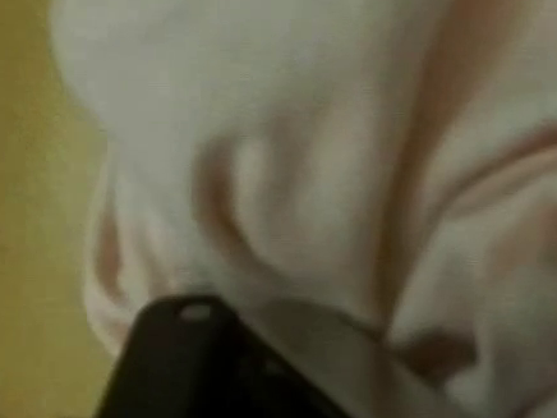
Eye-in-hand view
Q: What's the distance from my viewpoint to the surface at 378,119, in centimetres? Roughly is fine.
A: 11
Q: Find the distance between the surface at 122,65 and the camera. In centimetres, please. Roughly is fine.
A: 12
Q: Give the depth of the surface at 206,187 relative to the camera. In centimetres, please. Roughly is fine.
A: 12
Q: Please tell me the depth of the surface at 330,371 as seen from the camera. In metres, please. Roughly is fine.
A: 0.10
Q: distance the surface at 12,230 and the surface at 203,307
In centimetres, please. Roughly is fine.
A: 18
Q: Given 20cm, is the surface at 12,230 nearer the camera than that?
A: no
